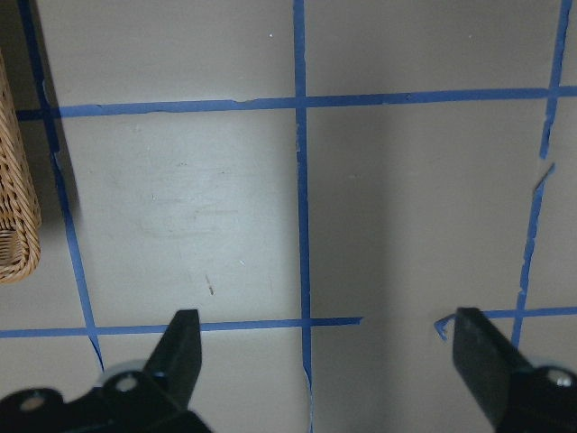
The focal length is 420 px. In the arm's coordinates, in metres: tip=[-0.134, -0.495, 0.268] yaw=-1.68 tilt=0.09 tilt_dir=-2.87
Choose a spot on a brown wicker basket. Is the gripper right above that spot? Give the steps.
Brown wicker basket: pixel (19, 200)
Where the gripper would land: (303, 175)
Offset right in the picture ≈ -0.246 m
Offset up in the picture ≈ -0.005 m
Picture right, in the arm's axes = (cos(yaw), sin(yaw)) = (cos(-1.68), sin(-1.68)) = (-0.109, -0.994)
Picture up, in the arm's axes = (-sin(yaw), cos(yaw)) = (0.994, -0.109)
Move = offset right · picture right + offset up · picture up = -0.246 · (-0.109, -0.994) + (-0.005) · (0.994, -0.109) = (0.022, 0.245) m
Goal = tip + move = (-0.134, -0.495) + (0.022, 0.245) = (-0.112, -0.250) m
Distance to move = √(0.022² + 0.245²) = 0.246 m
Lined up (within 0.02 m)? 0.246 ≥ 0.02, so no
